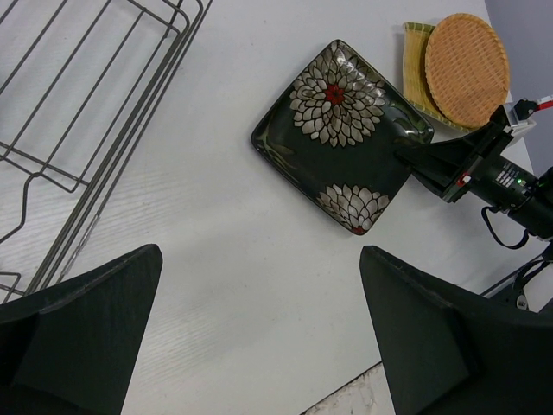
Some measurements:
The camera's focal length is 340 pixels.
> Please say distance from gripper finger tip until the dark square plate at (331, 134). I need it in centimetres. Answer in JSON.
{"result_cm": 31}
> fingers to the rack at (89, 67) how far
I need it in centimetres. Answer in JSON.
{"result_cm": 31}
